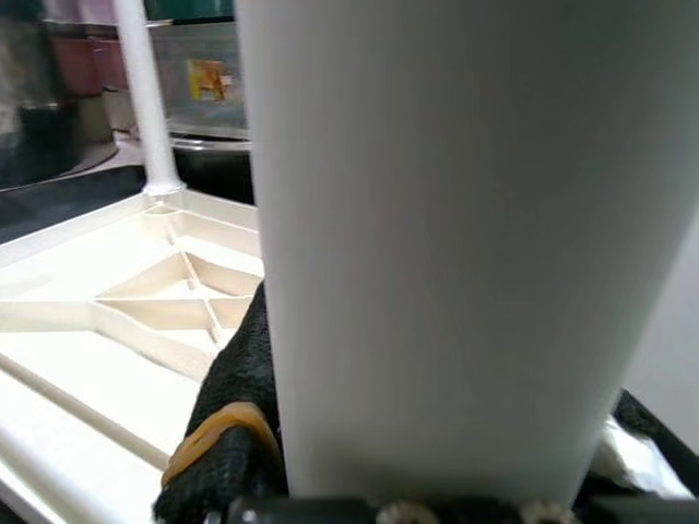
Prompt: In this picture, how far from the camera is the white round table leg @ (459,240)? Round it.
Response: The depth at the white round table leg @ (459,240) is 5 centimetres.

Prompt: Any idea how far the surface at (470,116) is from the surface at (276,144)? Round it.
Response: From the surface at (470,116) to the surface at (276,144) it is 2 centimetres.

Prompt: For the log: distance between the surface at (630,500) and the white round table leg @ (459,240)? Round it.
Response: A straight line from the surface at (630,500) to the white round table leg @ (459,240) would be 5 centimetres long.

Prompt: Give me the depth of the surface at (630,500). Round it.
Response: The camera's distance to the surface at (630,500) comes out to 6 centimetres.

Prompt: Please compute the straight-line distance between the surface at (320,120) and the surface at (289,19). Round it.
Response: distance from the surface at (320,120) to the surface at (289,19) is roughly 1 centimetre

